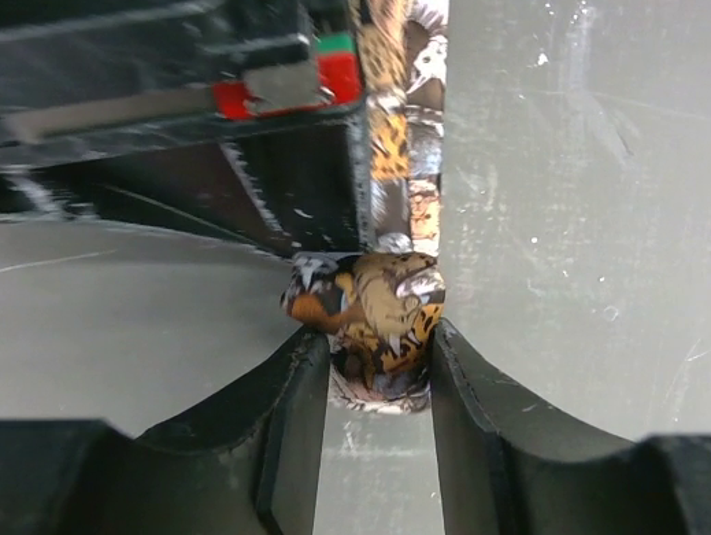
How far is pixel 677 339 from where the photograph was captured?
176 mm

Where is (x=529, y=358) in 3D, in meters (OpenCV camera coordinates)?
(0.058, 0.030, 0.176)

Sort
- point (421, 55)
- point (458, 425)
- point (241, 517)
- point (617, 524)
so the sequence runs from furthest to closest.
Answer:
point (421, 55)
point (458, 425)
point (241, 517)
point (617, 524)

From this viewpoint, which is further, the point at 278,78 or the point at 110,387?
the point at 110,387

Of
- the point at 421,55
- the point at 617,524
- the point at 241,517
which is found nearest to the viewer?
the point at 617,524

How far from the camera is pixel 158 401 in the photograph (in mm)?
175

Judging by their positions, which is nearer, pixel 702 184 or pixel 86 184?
pixel 86 184

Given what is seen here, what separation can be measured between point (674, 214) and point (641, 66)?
0.048 m

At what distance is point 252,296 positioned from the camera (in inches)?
6.66

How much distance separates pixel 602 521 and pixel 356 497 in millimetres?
155

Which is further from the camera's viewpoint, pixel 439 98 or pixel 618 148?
pixel 618 148

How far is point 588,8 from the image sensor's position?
0.154 m

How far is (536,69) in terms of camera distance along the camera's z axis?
0.157 m

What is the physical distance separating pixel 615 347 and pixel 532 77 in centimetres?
9.2

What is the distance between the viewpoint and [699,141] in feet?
0.533

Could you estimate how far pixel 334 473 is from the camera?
0.598 ft

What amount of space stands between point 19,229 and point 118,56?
0.125 m

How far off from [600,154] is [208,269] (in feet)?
0.416

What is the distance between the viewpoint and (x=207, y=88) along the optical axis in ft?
0.233

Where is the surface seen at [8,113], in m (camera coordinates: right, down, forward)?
(-0.045, -0.020, 0.070)

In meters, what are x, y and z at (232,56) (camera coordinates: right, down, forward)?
(-0.015, -0.025, 0.065)

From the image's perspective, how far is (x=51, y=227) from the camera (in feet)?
0.536

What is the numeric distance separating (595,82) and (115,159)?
5.34 inches
